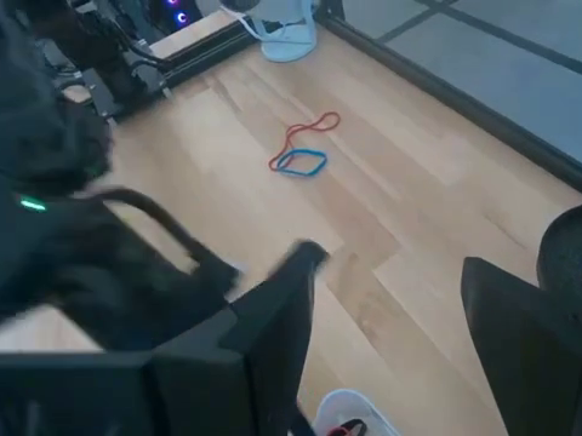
- What side-to-side motion aligns the claw with the small green indicator light at pixel (34, 206)?
(a) right 13cm
(b) left 13cm
- (b) left 13cm
